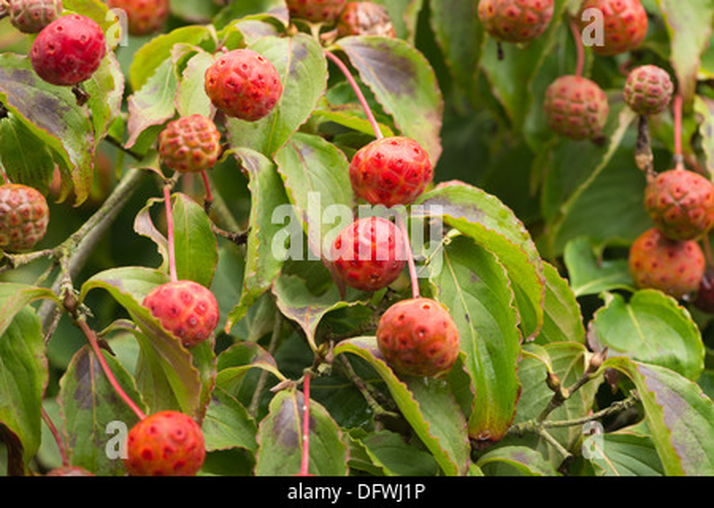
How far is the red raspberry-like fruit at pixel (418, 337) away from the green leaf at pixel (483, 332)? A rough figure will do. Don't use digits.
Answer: Forty-one millimetres.
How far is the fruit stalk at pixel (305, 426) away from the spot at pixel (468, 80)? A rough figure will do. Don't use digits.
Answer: One hundred ninety millimetres.
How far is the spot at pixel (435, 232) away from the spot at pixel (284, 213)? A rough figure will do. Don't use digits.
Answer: Forty-three millimetres.
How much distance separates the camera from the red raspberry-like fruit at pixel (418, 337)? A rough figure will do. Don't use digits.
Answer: Three hundred fifty-nine millimetres.
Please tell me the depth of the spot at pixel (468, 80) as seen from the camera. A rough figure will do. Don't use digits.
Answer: Five hundred eighteen millimetres.
